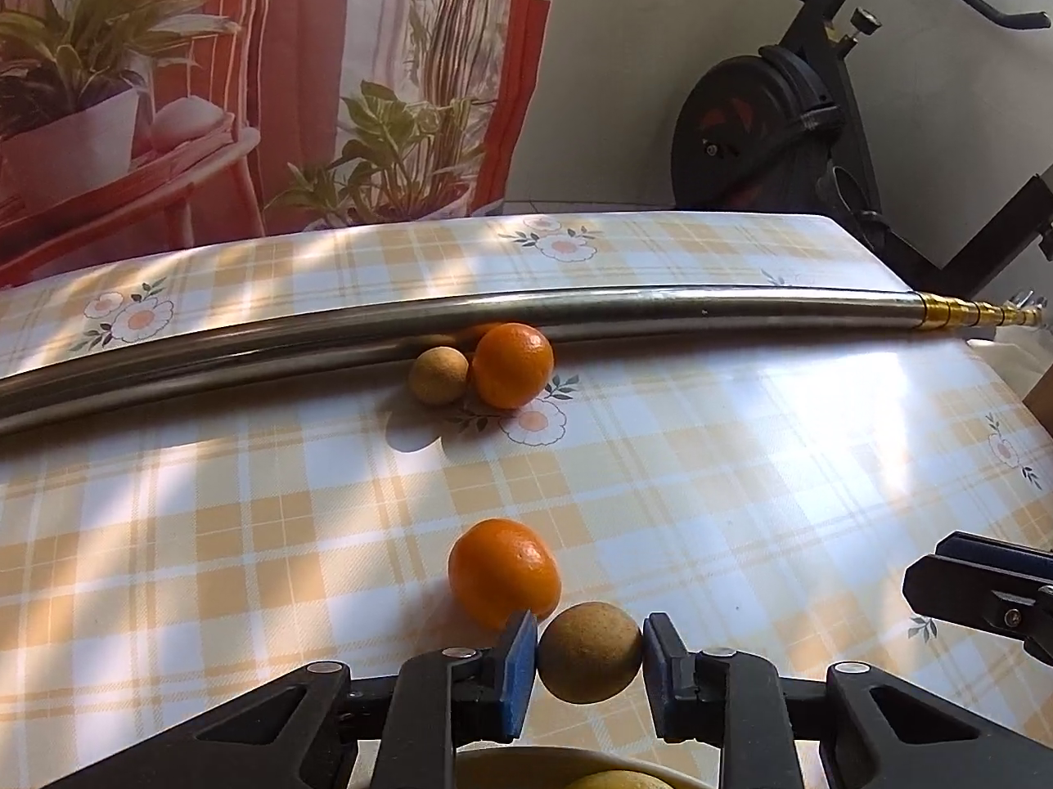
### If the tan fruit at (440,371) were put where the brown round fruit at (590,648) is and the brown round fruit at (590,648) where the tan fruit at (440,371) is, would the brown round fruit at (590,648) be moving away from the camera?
Yes.

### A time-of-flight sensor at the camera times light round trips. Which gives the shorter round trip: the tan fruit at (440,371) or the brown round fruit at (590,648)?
The brown round fruit.

